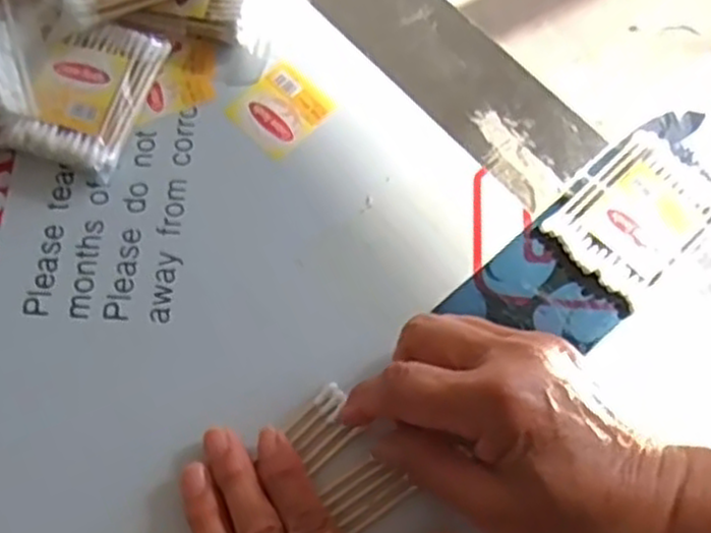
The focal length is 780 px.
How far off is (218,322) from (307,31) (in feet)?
0.528

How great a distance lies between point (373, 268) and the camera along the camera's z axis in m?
0.364

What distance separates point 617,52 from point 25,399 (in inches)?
32.96

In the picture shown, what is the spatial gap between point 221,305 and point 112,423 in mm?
70

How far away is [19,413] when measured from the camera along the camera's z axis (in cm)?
33.1

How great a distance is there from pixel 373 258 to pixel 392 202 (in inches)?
1.15

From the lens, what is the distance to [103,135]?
365 mm

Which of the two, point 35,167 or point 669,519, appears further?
point 35,167

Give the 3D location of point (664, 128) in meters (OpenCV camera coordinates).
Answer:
(0.151, -0.067, 0.386)

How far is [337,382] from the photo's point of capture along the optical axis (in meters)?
0.344

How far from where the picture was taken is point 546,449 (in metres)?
0.270

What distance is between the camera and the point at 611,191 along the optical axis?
14.66 inches

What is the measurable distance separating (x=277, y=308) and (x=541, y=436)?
0.137 metres

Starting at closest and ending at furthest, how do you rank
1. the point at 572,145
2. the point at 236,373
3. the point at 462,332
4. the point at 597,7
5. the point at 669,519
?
1. the point at 669,519
2. the point at 462,332
3. the point at 236,373
4. the point at 572,145
5. the point at 597,7

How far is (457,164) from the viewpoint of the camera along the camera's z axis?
0.380 metres

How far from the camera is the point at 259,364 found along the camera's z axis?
345 millimetres

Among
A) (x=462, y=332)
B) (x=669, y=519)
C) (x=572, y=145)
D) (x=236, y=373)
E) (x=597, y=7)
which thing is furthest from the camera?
(x=597, y=7)

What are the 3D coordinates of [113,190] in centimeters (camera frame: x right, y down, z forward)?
(-11.7, -3.7, 37.0)

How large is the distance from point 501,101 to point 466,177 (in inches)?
1.86

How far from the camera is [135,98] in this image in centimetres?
37.4

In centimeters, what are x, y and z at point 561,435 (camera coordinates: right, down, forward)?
(7.1, 5.8, 27.2)

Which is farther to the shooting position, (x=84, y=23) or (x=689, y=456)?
(x=84, y=23)

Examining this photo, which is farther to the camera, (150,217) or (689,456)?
(150,217)
